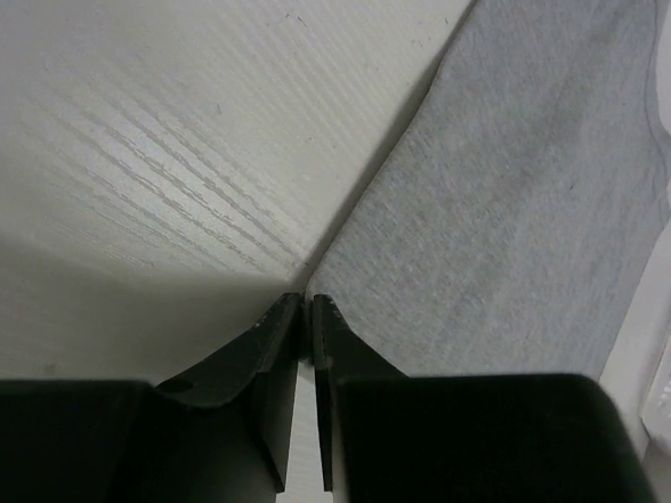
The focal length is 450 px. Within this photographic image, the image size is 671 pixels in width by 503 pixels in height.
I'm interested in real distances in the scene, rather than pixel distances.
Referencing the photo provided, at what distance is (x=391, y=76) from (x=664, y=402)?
623 mm

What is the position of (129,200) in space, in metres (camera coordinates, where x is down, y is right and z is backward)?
(-0.013, -0.052, -0.111)

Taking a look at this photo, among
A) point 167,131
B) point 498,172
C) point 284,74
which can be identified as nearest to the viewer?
point 167,131

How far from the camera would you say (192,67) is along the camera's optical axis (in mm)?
115

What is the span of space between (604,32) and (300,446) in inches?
11.64

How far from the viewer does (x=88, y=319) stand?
10.9cm

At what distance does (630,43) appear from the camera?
310 mm

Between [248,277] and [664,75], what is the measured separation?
41.1cm

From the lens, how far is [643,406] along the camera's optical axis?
586 millimetres

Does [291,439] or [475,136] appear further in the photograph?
[475,136]

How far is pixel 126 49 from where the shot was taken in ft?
0.340

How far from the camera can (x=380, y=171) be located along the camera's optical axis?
170mm

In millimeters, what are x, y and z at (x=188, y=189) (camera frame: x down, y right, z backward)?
(-17, -40, -121)

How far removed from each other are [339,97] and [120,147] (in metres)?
0.074

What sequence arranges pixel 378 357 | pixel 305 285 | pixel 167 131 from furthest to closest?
pixel 305 285 → pixel 167 131 → pixel 378 357

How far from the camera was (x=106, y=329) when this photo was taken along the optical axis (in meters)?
0.113

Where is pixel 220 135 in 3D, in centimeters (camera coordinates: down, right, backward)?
(-3.3, -3.2, -12.4)

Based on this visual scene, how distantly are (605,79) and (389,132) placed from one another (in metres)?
0.210

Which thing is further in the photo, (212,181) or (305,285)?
(305,285)

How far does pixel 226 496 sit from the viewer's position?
2.57 inches

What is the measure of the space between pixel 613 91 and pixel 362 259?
0.819 ft

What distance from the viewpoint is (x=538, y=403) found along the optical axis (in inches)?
1.32

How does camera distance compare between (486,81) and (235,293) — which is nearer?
(235,293)
